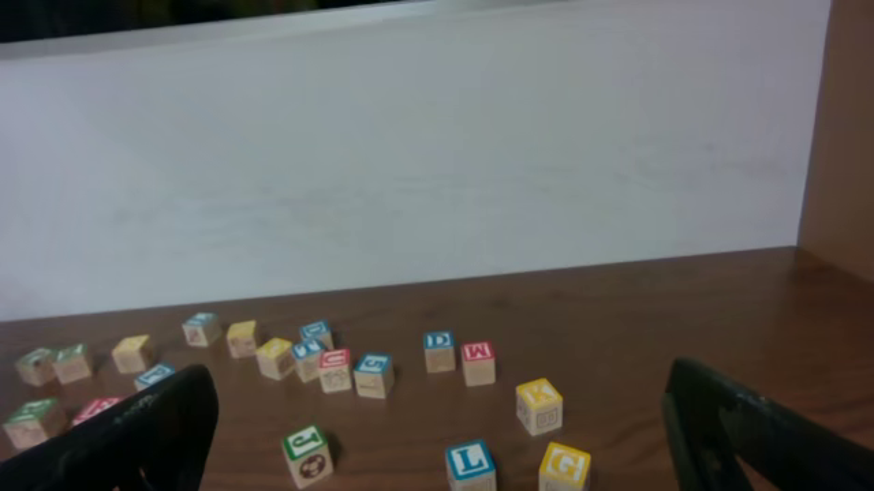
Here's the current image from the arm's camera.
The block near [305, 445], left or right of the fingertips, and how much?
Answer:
10.3 cm left
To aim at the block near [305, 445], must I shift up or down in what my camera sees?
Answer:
Down
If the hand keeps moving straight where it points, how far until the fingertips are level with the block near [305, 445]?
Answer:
18.0 cm
